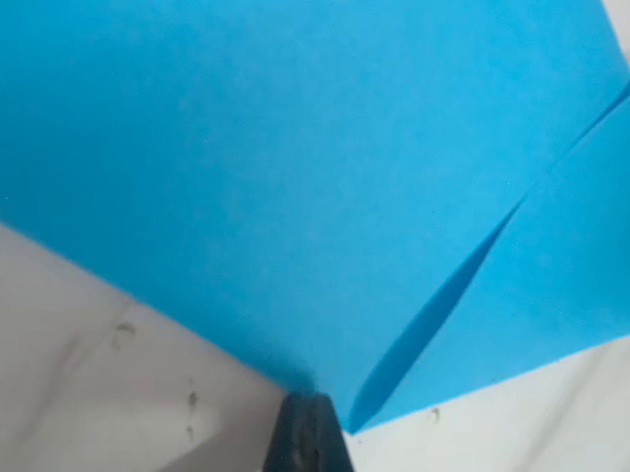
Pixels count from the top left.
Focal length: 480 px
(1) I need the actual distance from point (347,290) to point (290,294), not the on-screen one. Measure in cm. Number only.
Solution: 1.2
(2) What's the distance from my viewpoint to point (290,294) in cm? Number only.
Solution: 9.4
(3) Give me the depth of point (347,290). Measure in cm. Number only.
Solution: 9.9
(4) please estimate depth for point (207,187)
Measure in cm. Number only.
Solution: 8.0
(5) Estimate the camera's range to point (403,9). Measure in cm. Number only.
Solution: 8.0
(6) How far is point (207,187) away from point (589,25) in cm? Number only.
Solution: 8.7
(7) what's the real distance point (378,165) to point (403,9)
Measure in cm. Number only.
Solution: 2.7
